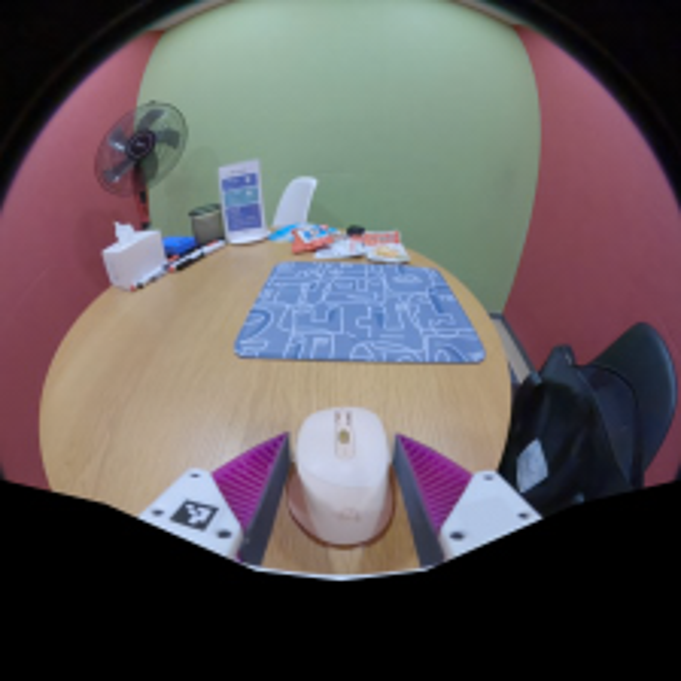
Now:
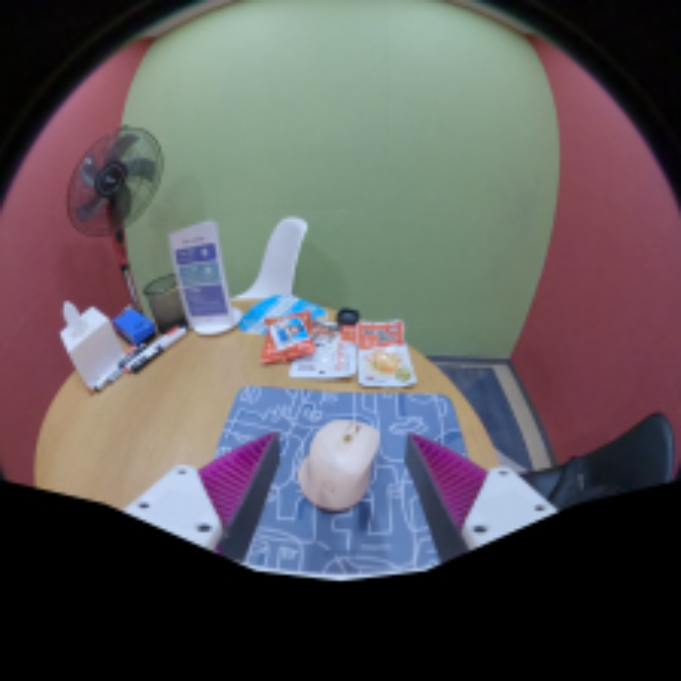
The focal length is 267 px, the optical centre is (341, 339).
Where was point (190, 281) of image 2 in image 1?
[231, 203]
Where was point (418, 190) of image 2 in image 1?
[410, 156]
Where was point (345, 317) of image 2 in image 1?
[353, 230]
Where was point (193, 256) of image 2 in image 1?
[237, 183]
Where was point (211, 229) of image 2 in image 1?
[254, 163]
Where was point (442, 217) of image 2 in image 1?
[433, 179]
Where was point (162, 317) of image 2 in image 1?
[202, 236]
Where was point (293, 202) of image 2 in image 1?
[301, 166]
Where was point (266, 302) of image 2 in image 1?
[288, 226]
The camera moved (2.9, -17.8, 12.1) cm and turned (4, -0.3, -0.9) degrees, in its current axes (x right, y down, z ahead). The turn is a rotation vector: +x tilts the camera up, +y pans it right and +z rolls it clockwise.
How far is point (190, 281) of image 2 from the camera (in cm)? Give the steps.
In image 1: (231, 203)
Lens distortion: too large to triangulate
Depth ≈ 41.6 cm
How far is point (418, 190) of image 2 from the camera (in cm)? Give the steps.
In image 1: (410, 156)
Lens distortion: too large to triangulate
Depth ≈ 98.6 cm
